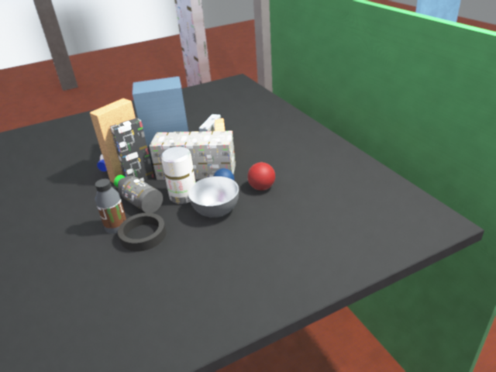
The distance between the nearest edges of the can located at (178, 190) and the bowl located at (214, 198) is 1.3 centimeters.
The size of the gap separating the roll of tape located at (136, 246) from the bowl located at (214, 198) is 7.0 centimeters.
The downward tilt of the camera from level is 35°.
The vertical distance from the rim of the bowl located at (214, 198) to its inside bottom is 5.3 centimeters.
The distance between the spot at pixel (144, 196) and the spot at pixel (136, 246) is 12.7 centimeters.
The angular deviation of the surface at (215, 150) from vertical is 0°.
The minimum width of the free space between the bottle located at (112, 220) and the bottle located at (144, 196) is 3.4 centimeters.
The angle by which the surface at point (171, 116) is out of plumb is 0°.
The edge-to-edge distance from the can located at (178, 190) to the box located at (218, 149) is 4.0 centimeters.
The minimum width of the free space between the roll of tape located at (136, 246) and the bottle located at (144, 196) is 1.4 centimeters.
